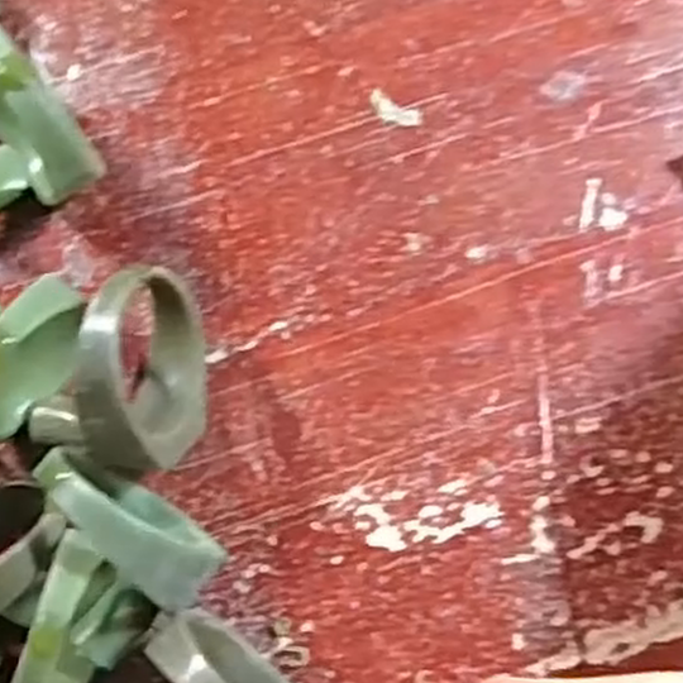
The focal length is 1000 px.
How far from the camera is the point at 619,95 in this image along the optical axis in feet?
0.54

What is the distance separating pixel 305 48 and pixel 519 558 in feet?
0.29

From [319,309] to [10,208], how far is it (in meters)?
0.05

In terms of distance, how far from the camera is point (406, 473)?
0.16m

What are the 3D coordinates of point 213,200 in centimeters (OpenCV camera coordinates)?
(-2.1, -2.3, 16.1)

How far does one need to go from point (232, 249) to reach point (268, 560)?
0.163 ft

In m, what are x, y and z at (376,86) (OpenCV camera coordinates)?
(0.005, -0.041, 0.164)

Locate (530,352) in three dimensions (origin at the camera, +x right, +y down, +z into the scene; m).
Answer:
(0.028, 0.002, 0.159)

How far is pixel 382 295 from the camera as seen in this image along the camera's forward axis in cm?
15.9

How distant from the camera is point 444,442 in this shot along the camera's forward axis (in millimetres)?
157

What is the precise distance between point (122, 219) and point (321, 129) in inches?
1.39

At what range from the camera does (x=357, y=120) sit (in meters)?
0.16

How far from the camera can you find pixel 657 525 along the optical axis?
156mm

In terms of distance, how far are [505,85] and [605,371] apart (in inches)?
1.87

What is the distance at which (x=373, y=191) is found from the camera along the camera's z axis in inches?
6.35

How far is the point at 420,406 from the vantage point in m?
0.16

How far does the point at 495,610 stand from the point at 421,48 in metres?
0.09

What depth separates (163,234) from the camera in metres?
0.16
